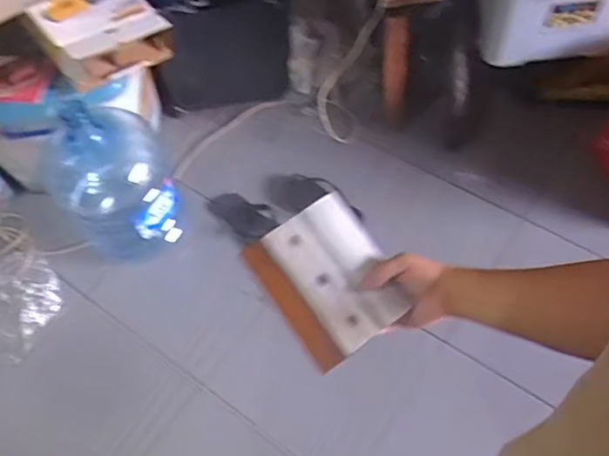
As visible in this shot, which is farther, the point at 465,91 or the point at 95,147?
the point at 465,91

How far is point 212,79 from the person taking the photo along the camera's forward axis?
1.755 meters

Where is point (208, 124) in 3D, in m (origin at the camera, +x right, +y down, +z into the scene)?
(-0.301, -0.324, 1.865)

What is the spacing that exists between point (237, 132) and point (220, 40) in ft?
0.849

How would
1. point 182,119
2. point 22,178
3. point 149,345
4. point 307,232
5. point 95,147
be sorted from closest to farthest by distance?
point 307,232
point 95,147
point 149,345
point 22,178
point 182,119

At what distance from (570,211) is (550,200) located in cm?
5.7

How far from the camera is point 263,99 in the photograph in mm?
1825

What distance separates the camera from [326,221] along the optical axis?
640 mm

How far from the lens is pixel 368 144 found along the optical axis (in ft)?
5.496

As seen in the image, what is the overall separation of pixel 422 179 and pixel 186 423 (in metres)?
0.931

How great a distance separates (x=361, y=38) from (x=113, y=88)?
0.603 meters

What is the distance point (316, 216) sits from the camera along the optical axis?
63.9 centimetres

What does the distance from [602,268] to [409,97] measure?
122.4cm

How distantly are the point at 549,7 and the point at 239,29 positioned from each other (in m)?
0.797

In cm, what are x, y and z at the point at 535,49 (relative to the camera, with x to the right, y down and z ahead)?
(56.7, -43.9, 145.8)

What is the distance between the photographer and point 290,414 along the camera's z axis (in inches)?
53.63

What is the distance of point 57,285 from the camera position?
152.1 cm

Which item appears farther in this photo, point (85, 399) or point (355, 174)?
point (355, 174)

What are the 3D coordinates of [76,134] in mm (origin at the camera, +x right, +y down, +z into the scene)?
(-484, -199, 1260)

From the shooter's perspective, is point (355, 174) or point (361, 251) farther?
point (355, 174)

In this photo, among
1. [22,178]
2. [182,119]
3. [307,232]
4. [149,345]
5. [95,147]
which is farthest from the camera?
[182,119]

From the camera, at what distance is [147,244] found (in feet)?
4.934

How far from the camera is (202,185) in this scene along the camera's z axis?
1742 mm
